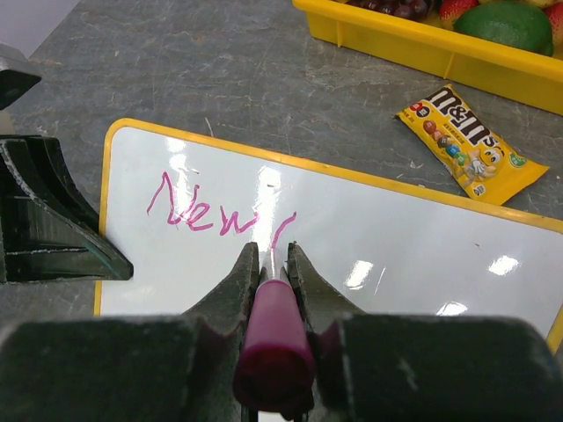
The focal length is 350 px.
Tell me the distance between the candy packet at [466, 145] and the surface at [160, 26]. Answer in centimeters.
44.0
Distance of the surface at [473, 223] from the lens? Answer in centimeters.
17.8
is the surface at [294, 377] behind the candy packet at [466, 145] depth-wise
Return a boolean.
false
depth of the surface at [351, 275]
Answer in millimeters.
202
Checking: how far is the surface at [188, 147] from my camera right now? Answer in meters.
0.223
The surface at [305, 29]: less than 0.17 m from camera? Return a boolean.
false
